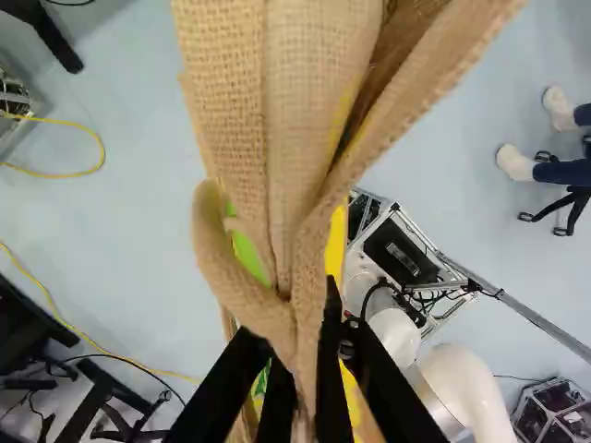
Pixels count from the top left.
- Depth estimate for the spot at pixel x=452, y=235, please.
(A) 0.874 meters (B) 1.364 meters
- (B)
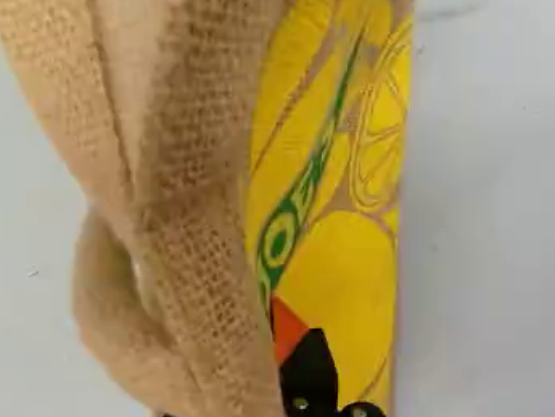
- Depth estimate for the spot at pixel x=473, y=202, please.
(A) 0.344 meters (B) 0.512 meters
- (A)
